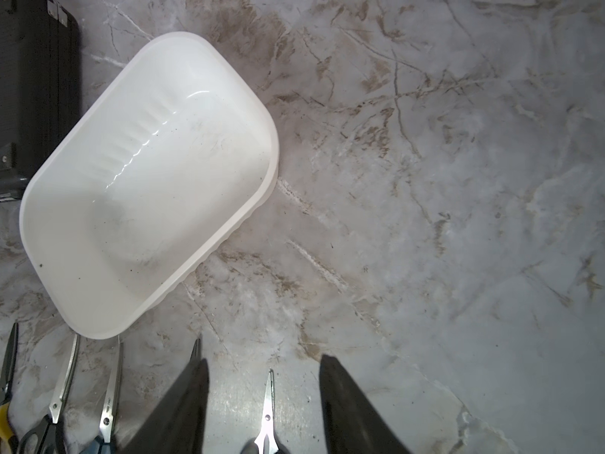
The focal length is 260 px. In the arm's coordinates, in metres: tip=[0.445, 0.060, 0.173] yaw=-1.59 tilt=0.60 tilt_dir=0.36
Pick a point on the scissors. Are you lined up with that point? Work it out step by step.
Scissors: pixel (49, 429)
Going straight down, the gripper lands at: (305, 297)
Error right in the picture ≈ -0.298 m
Error up in the picture ≈ -0.156 m
Picture right, in the arm's axes = (cos(yaw), sin(yaw)) = (cos(-1.59), sin(-1.59)) = (-0.019, -1.000)
Picture up, in the arm's axes = (-sin(yaw), cos(yaw)) = (1.000, -0.019)
Move = error right × picture right + error up × picture up = -0.298 × (-0.019, -1.000) + (-0.156) × (1.000, -0.019) = (-0.150, 0.301) m
New position = tip + move = (0.445, 0.060) + (-0.150, 0.301) = (0.295, 0.361) m
Length of the move = √((-0.150)² + 0.301²) = 0.336 m
Lined up (within 0.02 m)? 0.336 ≥ 0.02, so no
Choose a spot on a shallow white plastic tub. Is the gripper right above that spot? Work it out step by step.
Shallow white plastic tub: pixel (158, 174)
Going straight down, the gripper lands at: (305, 297)
Error right in the picture ≈ -0.163 m
Error up in the picture ≈ 0.120 m
Picture right, in the arm's axes = (cos(yaw), sin(yaw)) = (cos(-1.59), sin(-1.59)) = (-0.019, -1.000)
Picture up, in the arm's axes = (-sin(yaw), cos(yaw)) = (1.000, -0.019)
Move = error right × picture right + error up × picture up = -0.163 × (-0.019, -1.000) + 0.120 × (1.000, -0.019) = (0.123, 0.161) m
New position = tip + move = (0.445, 0.060) + (0.123, 0.161) = (0.568, 0.221) m
Length of the move = √(0.123² + 0.161²) = 0.203 m
Lined up (within 0.02 m)? 0.203 ≥ 0.02, so no
